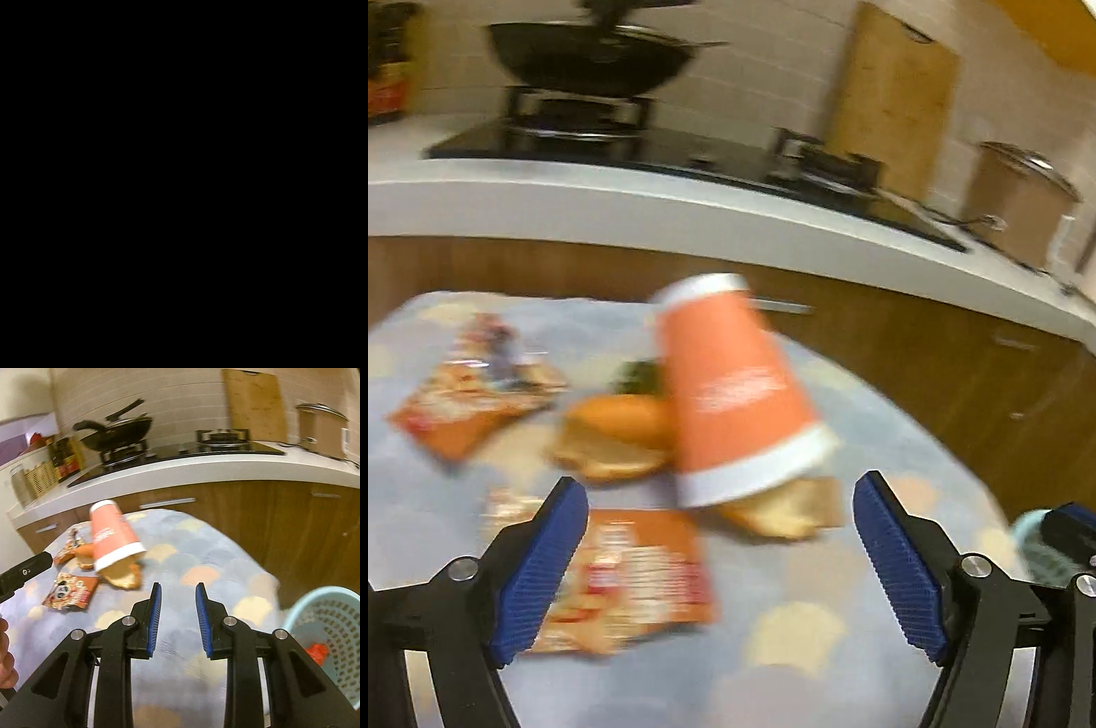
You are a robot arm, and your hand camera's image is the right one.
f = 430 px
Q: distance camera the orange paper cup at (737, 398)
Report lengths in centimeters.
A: Approximately 22.2 cm.
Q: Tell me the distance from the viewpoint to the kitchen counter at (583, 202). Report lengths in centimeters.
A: Approximately 32.2 cm.
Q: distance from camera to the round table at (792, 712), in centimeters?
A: Approximately 15.5 cm.
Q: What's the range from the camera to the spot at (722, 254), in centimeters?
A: Approximately 38.8 cm.
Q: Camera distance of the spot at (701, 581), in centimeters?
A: Approximately 19.0 cm.
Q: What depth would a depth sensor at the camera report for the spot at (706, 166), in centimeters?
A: Approximately 45.5 cm.
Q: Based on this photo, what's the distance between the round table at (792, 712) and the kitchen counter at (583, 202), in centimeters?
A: Approximately 37.6 cm.
